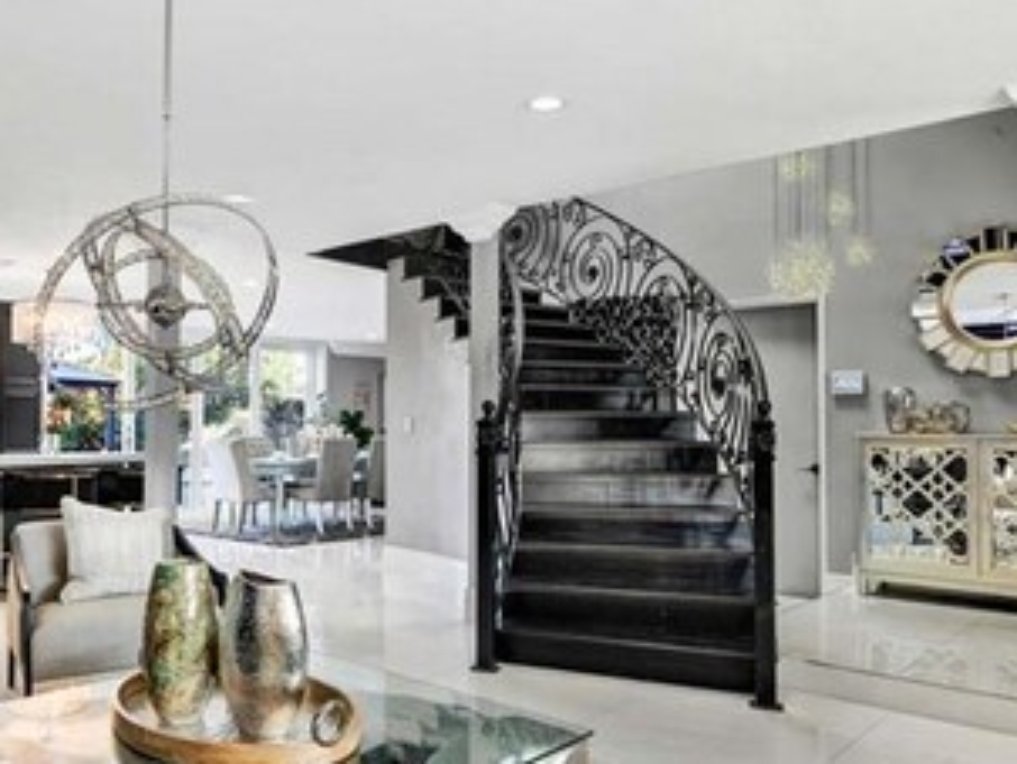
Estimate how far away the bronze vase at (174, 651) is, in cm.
220.5
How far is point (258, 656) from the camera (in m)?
2.084
